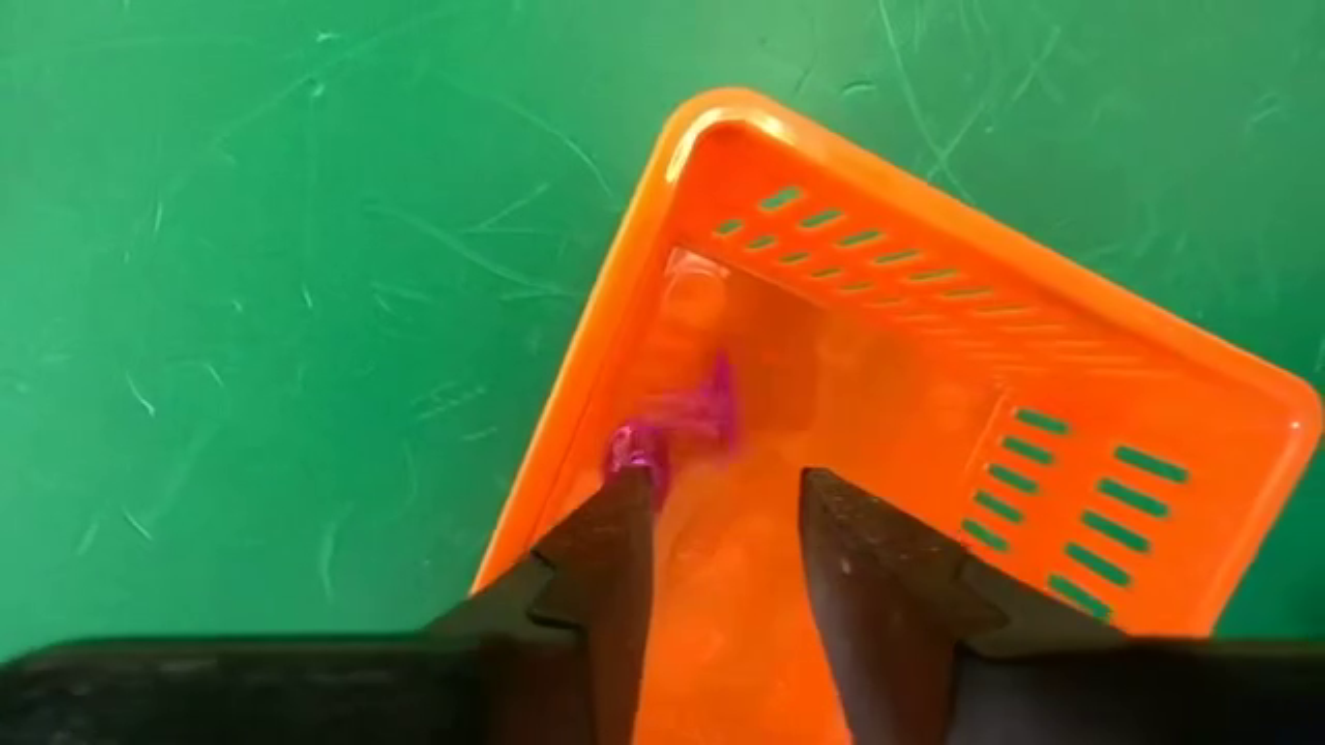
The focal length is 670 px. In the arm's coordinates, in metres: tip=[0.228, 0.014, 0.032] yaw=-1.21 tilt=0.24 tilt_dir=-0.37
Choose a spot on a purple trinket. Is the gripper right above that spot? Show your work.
Purple trinket: at (717, 412)
Spot straight below the gripper: (688, 439)
Offset right in the picture ~ 0.007 m
Offset up in the picture ~ 0.006 m
Picture right, in the arm's axes = (cos(yaw), sin(yaw)) = (cos(-1.21), sin(-1.21)) = (0.353, -0.936)
Picture up, in the arm's axes = (-sin(yaw), cos(yaw)) = (0.936, 0.353)
Move = offset right * picture right + offset up * picture up = 0.007 * (0.353, -0.936) + 0.006 * (0.936, 0.353) = (0.008, -0.004) m
Target = tip + move = (0.228, 0.014) + (0.008, -0.004) = (0.236, 0.010) m
Length of the move = sqrt(0.008**2 + (-0.004)**2) = 0.009 m
Lined up (within 0.02 m)? 0.009 < 0.02, so yes
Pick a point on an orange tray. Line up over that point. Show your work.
Orange tray: at (1077, 383)
Spot straight below the gripper: (688, 439)
Offset right in the picture ~ 0.073 m
Offset up in the picture ~ 0.014 m
Picture right, in the arm's axes = (cos(yaw), sin(yaw)) = (cos(-1.21), sin(-1.21)) = (0.353, -0.936)
Picture up, in the arm's axes = (-sin(yaw), cos(yaw)) = (0.936, 0.353)
Move = offset right * picture right + offset up * picture up = 0.073 * (0.353, -0.936) + 0.014 * (0.936, 0.353) = (0.039, -0.063) m
Target = tip + move = (0.228, 0.014) + (0.039, -0.063) = (0.267, -0.049) m
Length of the move = sqrt(0.039**2 + (-0.063)**2) = 0.074 m
Lined up before moving (within 0.02 m)? 0.074 >= 0.02, so no
